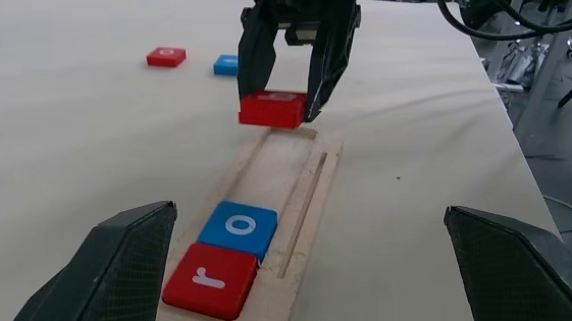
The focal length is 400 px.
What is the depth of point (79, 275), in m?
0.062
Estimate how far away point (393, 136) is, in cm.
31.6
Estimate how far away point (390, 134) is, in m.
0.319
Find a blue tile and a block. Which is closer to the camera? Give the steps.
Blue tile: at (225, 65), depth ≈ 38.5 cm
Block: at (209, 284), depth ≈ 17.4 cm
Compare the depths: 17.4 < 38.5
Closer to the camera: block
